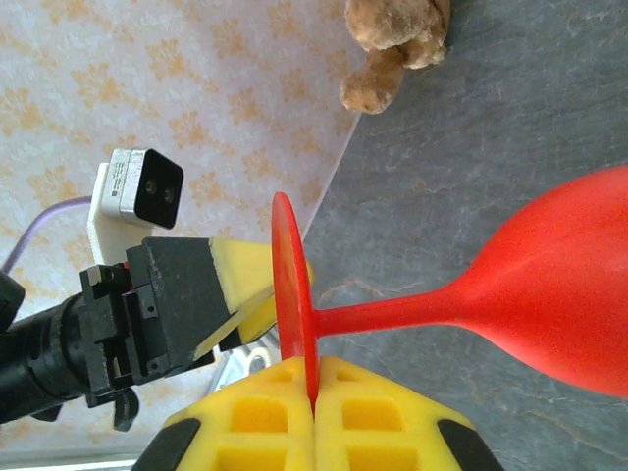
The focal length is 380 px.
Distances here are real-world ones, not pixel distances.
Question: Please give distance of the point at (314, 151) from the point at (525, 82). No need to be exact.
Answer: 0.35 metres

Question: Estimate the distance from the camera to the point at (437, 156). No need to be exact.
Answer: 0.48 metres

Question: Which is the more distant of the point at (185, 423) and the point at (164, 355)?
Answer: the point at (164, 355)

Question: Along the viewing direction, how far away is the point at (230, 99)? No need to be exact.
Answer: 0.58 metres

Question: Work out how far the point at (81, 348) is from the camera's viewpoint. No need to be exact.
Answer: 0.20 metres

Question: At what distance from the camera does the point at (525, 82) appear? No need to be exact.
Answer: 0.42 metres

Question: What's the depth of the point at (314, 151) in this frame? No need to be exact.
Answer: 0.69 metres

